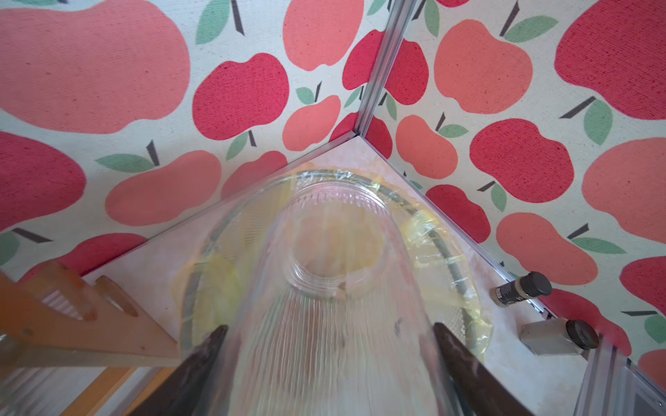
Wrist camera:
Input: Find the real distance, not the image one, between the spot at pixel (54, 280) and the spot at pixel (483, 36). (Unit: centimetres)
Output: 70.4 cm
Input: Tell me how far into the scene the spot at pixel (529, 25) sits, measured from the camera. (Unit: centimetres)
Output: 38.3 cm
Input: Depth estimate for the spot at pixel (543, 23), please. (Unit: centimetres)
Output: 37.1 cm
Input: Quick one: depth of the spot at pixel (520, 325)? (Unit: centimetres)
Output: 49.0 cm
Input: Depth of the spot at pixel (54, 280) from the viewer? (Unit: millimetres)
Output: 237 mm
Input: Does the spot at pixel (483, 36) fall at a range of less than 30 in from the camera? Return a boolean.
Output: True
